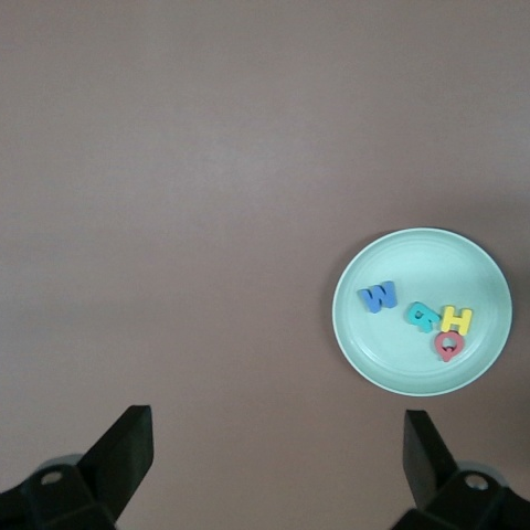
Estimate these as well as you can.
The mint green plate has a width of 19.9 centimeters.
